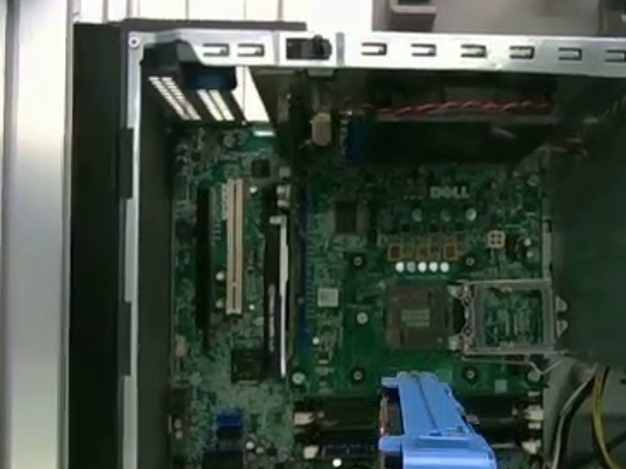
distance from camera to pixel (532, 47)? (Unit: mm) 302 millimetres.
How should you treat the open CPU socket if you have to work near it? Avoid touching the socket's contacts, since they are delicate and easily damaged.
So is pixel (526, 466) further from the camera than 310 millimetres, would you say? Write 1 for yes and 0 for no. 1
Check the photo: how much farther is the motherboard at (397, 290) than pixel (542, 106)? (Unit: mm) 133 millimetres.
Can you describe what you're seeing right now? I see the inside of an open desktop computer case with a green Dell motherboard, an open processor socket, expansion slots and a blue plastic part at the bottom edge.
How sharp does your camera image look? Slightly blurry, low detail
What's the depth of pixel (599, 76) in this frame? (Unit: mm) 305 millimetres.
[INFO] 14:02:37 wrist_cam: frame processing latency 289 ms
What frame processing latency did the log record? 289 ms
